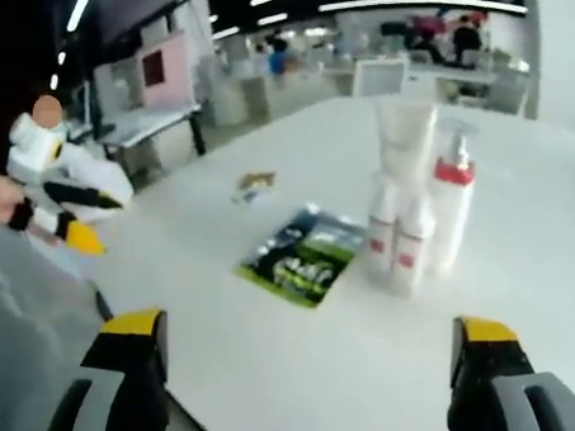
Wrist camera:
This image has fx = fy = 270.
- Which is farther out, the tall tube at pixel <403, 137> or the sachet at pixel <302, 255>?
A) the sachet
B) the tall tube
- A
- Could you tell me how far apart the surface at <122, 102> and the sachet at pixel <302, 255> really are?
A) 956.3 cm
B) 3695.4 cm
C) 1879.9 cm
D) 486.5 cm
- D
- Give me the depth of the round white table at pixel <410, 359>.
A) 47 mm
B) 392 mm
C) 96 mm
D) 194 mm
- D
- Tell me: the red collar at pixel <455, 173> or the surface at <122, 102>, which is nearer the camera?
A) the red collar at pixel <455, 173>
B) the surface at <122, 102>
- A
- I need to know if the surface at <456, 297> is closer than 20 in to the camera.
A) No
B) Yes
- B
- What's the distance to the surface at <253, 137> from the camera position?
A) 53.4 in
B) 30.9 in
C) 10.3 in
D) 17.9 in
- B
